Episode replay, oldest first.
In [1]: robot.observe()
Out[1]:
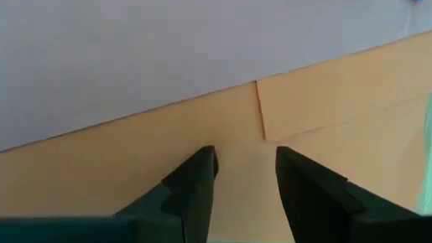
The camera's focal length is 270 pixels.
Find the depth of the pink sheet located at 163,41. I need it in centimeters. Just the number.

9.8

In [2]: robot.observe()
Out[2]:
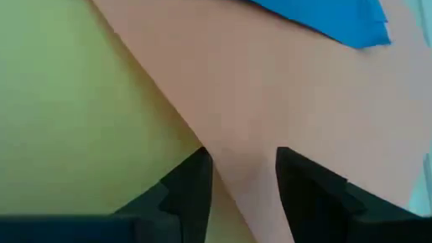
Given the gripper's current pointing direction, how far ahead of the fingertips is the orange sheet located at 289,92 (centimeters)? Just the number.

5.3

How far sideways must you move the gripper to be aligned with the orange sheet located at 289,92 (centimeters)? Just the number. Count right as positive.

2.7

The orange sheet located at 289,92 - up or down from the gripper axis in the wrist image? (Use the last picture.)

up

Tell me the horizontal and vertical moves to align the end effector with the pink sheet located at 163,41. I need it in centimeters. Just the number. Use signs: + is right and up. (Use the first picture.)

(-3.2, 4.7)

